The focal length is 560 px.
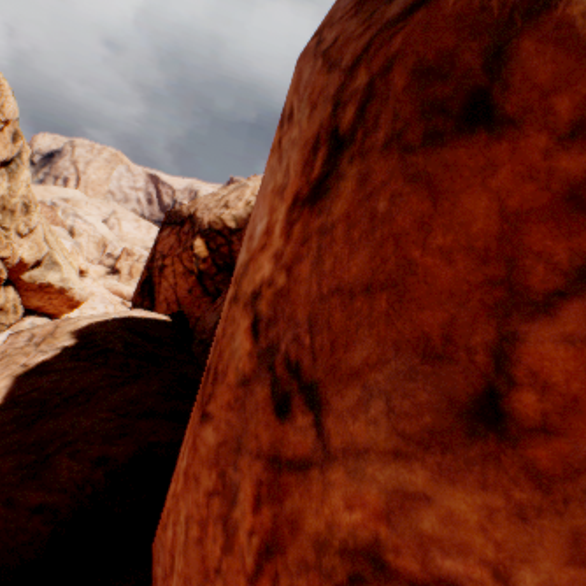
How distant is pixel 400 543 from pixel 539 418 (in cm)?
93

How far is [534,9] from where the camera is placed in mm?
2306

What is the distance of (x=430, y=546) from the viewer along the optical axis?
2530 millimetres

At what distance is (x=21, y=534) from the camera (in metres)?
11.0

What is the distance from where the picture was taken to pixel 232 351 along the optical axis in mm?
4105

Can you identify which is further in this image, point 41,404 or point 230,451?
point 41,404

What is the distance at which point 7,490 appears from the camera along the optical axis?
1149cm

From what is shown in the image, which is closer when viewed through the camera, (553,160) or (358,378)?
(553,160)

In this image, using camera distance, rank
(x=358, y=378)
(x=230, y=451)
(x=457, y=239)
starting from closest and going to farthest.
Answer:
(x=457, y=239)
(x=358, y=378)
(x=230, y=451)

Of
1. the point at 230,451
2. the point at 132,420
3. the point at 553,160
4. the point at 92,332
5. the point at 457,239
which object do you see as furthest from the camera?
the point at 92,332

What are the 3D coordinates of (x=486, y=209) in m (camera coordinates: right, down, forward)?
(0.84, -0.35, 2.36)

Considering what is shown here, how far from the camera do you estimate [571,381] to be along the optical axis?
2166 mm

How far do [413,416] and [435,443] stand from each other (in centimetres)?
16

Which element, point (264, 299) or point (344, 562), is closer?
point (344, 562)

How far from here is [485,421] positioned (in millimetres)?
2374

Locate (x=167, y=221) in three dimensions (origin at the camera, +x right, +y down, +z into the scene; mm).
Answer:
(-5543, -3135, 26234)

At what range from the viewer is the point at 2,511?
11.2 meters

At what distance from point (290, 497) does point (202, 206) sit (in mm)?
21909

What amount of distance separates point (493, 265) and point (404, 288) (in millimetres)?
429

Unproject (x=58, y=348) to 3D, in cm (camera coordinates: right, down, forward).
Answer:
(-663, 164, 1677)

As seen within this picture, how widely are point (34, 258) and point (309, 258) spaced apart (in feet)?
182

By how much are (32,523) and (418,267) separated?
1122 cm

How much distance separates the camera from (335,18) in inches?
146
